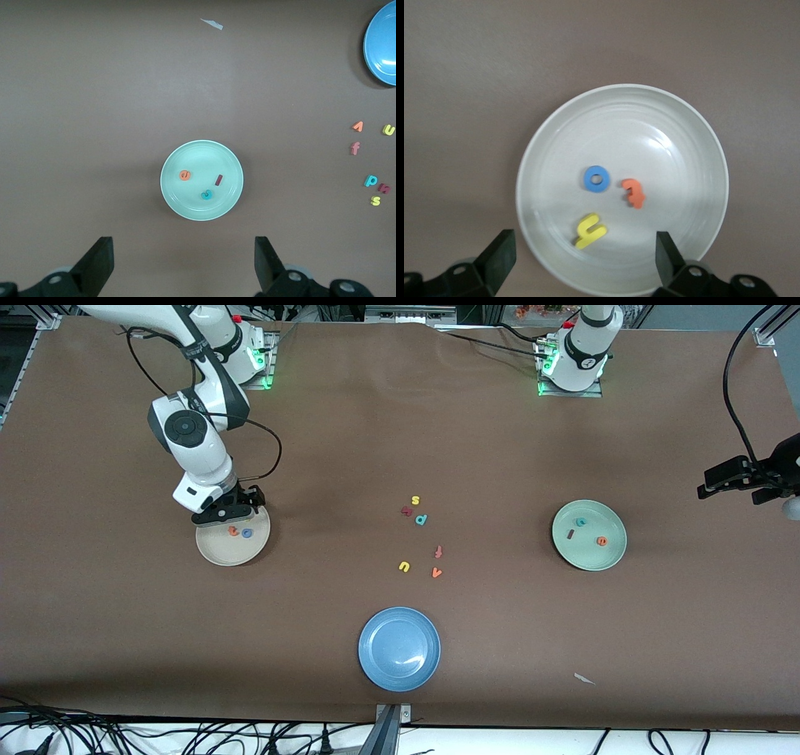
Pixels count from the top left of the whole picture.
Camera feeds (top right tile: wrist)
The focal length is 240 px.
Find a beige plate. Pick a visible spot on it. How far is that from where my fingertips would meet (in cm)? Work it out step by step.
Where the fingertips would meet: pixel (587, 236), depth ≈ 16.4 cm
Beige plate: pixel (652, 124), depth ≈ 23.4 cm
Forward = object depth - fingertip depth = 23.4 - 16.4 = 7.0 cm
Right of the fingertips ≈ 5.8 cm
Down from the fingertips ≈ -8.5 cm
Total distance = √(forward² + right² + down²) = √(7.0² + 5.8² + (-8.5)²) = 12.4 cm
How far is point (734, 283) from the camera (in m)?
0.096
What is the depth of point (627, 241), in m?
0.245
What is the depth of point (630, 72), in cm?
23.6
